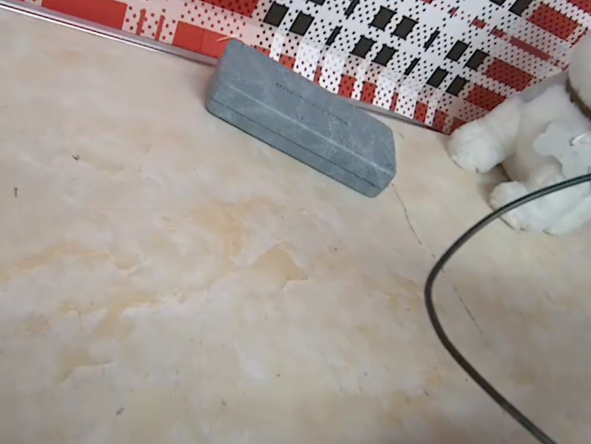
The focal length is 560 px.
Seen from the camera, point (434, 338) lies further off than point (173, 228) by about sixty-seven millimetres.
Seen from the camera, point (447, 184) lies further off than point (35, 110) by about two hundred thirty-four millimetres.
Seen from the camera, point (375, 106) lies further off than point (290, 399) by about three hundred forty-two millimetres.
